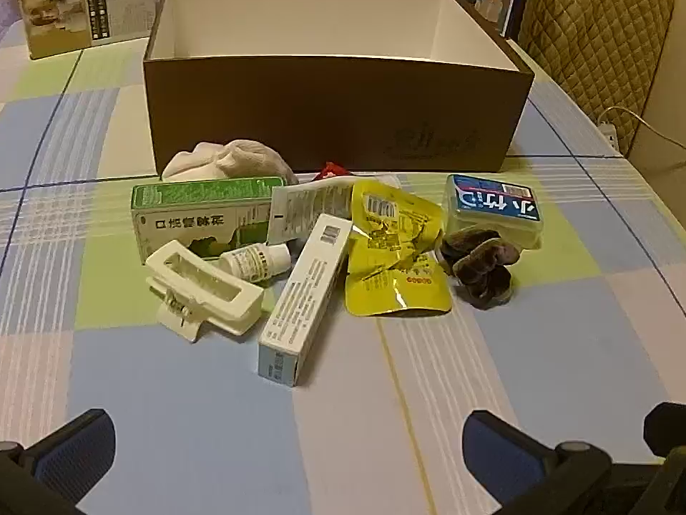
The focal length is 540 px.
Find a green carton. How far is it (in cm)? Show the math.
Position in the image: (202, 217)
Endpoints: (131, 222), (268, 214)
Apparent size = √((268 - 131)² + (222 - 214)²) = 137 px
True size ≈ 10.0 cm
Depth = focal length · true size / apparent size = 540 · 10.0 / 137 = 39.4 cm
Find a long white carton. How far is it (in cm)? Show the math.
Position in the image: (307, 300)
Endpoints: (282, 290), (325, 307)
Apparent size = √((325 - 282)² + (307 - 290)²) = 46 px
True size ≈ 3.0 cm
Depth = focal length · true size / apparent size = 540 · 3.0 / 46 = 35.2 cm
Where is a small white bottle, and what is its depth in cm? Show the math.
Position in the image: (257, 261)
Endpoints: (227, 272), (290, 253)
Apparent size = √((290 - 227)² + (272 - 253)²) = 66 px
True size ≈ 4.9 cm
Depth = focal length · true size / apparent size = 540 · 4.9 / 66 = 40.1 cm
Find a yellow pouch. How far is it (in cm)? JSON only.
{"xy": [395, 253], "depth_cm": 39.4}
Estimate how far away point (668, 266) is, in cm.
43.4
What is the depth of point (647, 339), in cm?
37.5
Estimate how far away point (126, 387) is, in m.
0.334
